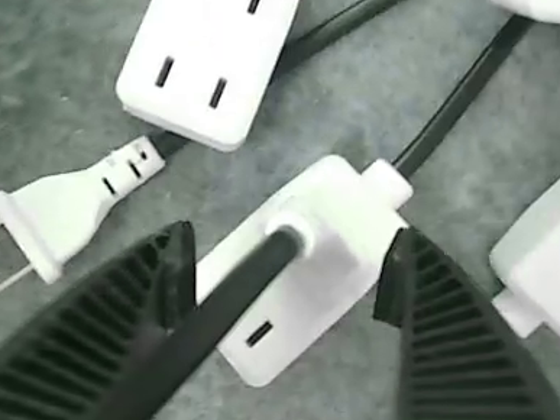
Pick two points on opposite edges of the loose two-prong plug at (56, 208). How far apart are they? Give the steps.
True span ≈ 1.9 cm
Endpoints: (44, 177), (74, 255)
Span in the image = √((74 − 44)² + (255 − 177)²) = 84 px
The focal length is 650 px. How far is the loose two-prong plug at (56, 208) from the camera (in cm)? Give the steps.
Depth = focal length × true span / span in the image = 650 × 1.9 / 84 = 14.7 cm
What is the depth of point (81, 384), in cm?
9.0
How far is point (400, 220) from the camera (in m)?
0.149
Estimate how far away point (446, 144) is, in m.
0.167
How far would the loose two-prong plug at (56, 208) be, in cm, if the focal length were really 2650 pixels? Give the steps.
Depth = focal length × true span / span in the image = 2650 × 1.9 / 84 = 59.9 cm
